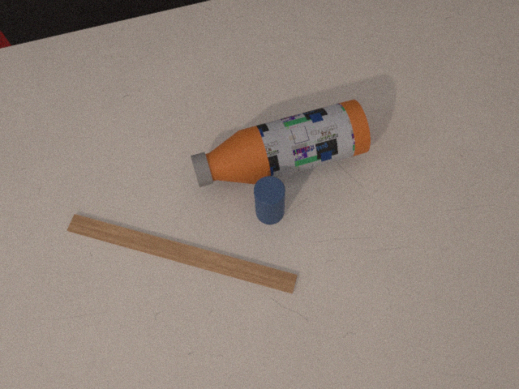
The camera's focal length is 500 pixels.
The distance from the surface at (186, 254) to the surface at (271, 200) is 9.4 cm.
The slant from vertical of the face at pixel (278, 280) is 90°.
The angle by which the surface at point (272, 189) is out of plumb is 90°.
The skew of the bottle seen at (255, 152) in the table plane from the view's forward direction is 77°.
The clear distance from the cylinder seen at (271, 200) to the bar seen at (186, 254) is 3.9 cm.
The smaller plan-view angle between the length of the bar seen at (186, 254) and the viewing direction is 70°.
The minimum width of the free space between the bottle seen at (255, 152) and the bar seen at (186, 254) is 5.3 cm.
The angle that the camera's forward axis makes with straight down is 24°.
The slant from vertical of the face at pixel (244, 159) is 53°.
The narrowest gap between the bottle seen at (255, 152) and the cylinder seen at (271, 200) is 0.9 cm.
